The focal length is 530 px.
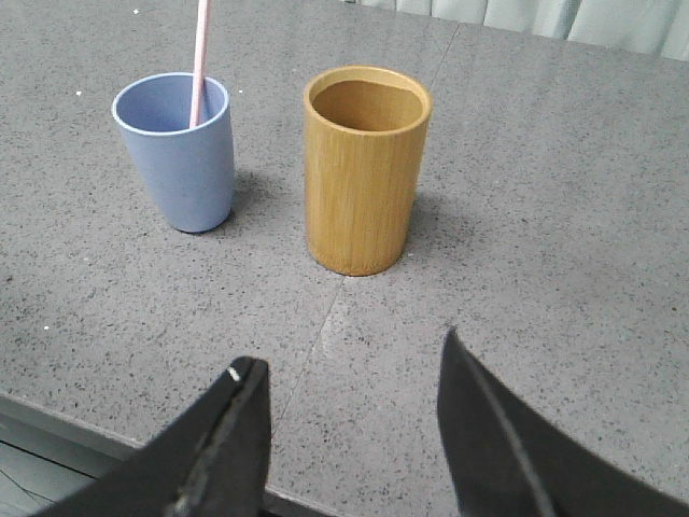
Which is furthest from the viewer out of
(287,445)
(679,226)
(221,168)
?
(679,226)

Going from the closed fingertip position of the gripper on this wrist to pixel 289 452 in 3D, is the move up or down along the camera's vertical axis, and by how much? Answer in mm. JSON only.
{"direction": "down", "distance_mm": 90}

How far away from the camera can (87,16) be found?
2.272 feet

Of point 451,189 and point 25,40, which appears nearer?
point 451,189

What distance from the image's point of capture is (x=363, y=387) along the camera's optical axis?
0.343m

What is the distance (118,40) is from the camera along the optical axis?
653mm

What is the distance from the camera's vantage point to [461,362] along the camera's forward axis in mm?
104

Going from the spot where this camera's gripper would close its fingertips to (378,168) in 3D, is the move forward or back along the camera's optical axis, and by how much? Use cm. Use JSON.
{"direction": "forward", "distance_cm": 21.4}

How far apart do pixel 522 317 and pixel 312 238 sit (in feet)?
0.539

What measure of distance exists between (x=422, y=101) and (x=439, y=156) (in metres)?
0.177

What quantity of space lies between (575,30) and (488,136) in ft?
0.864

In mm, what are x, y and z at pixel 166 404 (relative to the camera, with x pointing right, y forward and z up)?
(-109, 332, -99)

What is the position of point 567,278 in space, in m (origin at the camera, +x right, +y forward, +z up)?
(0.175, 0.412, -0.025)

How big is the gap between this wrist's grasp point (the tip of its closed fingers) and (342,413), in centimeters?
22.6

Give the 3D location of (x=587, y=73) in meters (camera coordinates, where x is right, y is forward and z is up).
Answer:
(0.290, 0.631, 0.203)

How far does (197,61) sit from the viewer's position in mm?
386

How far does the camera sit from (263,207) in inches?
17.98

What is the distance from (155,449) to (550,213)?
1.448ft

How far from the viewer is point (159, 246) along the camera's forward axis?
0.422m

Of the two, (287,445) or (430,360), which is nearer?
(287,445)

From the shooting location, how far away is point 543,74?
2.060 feet

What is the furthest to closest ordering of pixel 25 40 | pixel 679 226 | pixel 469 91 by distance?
pixel 25 40 > pixel 469 91 > pixel 679 226

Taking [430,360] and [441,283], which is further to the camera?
[441,283]

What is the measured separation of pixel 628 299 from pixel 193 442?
1.307ft

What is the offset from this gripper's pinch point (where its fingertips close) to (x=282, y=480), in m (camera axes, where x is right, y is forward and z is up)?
(-0.036, 0.186, -0.101)

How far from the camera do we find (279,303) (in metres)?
0.387

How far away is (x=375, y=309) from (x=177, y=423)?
30.5cm
